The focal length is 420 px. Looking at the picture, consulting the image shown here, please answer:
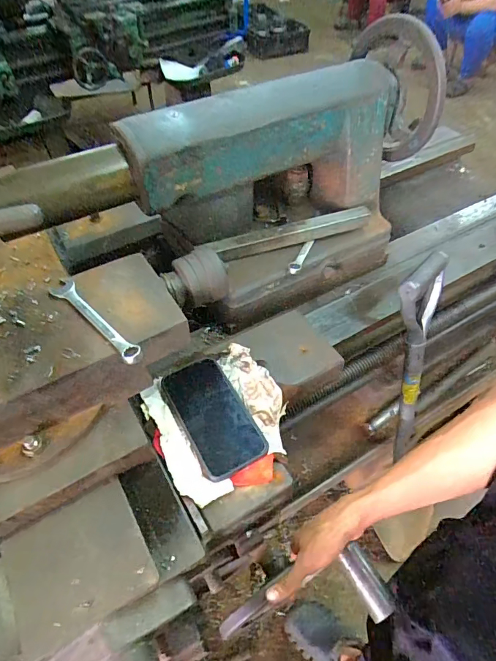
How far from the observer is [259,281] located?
64.9 cm

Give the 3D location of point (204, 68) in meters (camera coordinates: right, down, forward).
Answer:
(-0.246, -1.481, 2.362)

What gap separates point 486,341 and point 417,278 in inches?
27.17

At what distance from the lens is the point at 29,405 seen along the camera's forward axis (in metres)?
0.42

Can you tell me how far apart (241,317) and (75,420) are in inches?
11.74

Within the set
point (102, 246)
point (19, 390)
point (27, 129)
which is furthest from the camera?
point (27, 129)

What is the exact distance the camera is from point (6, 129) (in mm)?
1916

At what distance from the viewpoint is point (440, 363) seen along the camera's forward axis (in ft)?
3.79

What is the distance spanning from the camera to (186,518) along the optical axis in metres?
0.46

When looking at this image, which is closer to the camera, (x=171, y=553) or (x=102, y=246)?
(x=171, y=553)

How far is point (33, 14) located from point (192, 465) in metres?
2.40

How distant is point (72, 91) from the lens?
2.26 m

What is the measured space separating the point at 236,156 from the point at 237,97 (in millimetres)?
81

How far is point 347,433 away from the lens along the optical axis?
1.06m

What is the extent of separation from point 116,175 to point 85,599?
0.47 metres

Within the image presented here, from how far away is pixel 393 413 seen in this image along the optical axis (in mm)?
1065

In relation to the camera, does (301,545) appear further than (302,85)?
No

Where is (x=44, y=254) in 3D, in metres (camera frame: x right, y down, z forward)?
(-0.319, -0.120, 0.654)

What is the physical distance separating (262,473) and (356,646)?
0.83 metres

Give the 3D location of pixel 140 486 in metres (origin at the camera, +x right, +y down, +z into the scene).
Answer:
(-0.123, 0.179, 0.477)

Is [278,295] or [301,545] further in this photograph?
[278,295]

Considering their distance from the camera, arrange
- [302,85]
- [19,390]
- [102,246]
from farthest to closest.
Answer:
[102,246], [302,85], [19,390]

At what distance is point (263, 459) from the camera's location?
0.50 metres
